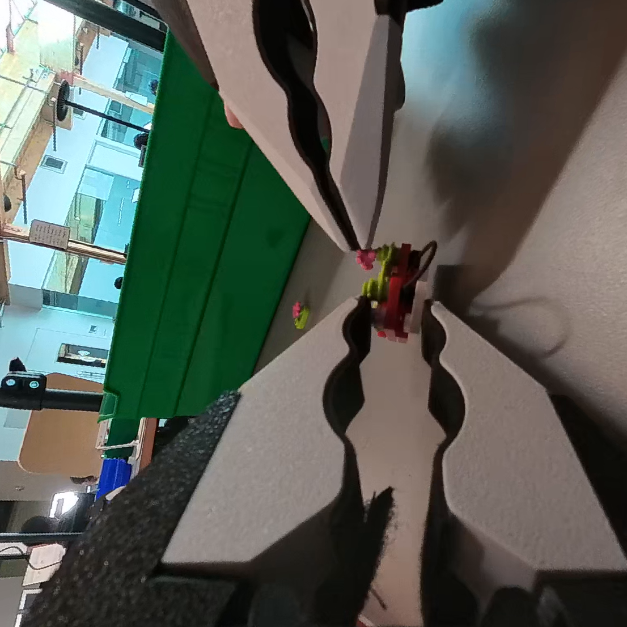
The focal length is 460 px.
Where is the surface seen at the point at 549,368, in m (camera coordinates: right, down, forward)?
(0.061, 0.014, 0.108)

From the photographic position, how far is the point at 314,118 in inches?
6.26

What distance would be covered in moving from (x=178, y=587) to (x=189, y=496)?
15 millimetres

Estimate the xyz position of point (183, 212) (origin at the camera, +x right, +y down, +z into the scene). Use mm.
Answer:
(-73, -59, 301)

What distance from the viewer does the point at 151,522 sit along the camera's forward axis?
0.07m

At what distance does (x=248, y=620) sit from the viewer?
0.203 ft

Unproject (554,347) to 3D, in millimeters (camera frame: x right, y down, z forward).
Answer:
(63, 9, 108)

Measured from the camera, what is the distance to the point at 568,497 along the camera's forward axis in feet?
0.21

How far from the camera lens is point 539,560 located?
0.06 m

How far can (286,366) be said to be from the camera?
0.342 ft

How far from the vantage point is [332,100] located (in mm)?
139

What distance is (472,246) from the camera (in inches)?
5.89

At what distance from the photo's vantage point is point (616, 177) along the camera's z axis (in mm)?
102

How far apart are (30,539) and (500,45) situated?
1.95 m
